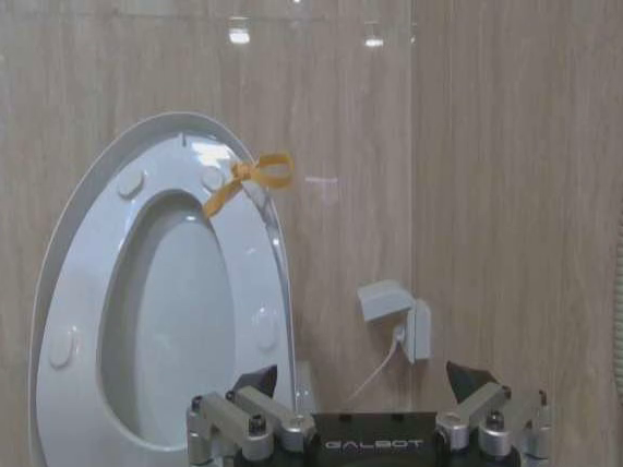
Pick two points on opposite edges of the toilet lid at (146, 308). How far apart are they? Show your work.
Real size ≈ 37.9 cm
Edge pixels: (34, 312), (289, 303)
Size in the image = √((289 − 34)² + (312 − 303)²) = 255 px
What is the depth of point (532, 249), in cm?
42.2
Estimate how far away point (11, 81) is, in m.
0.776
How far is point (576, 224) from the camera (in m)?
0.353
